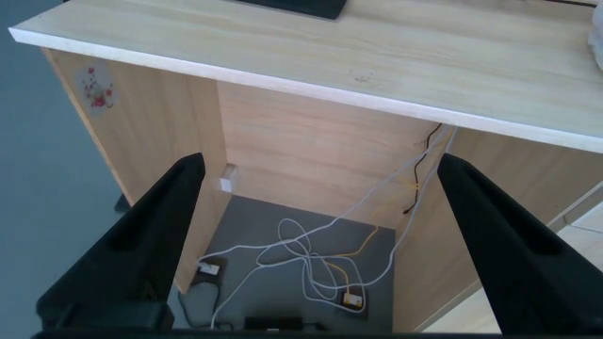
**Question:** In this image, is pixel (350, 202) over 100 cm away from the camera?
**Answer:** yes

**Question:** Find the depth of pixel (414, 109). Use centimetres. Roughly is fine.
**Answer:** 36 cm

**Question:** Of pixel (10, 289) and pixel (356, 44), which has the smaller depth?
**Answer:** pixel (356, 44)

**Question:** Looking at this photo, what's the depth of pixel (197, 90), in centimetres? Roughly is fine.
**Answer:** 83 cm

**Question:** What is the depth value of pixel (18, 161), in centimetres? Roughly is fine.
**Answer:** 139 cm

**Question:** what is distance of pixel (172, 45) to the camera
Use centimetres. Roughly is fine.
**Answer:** 40 cm

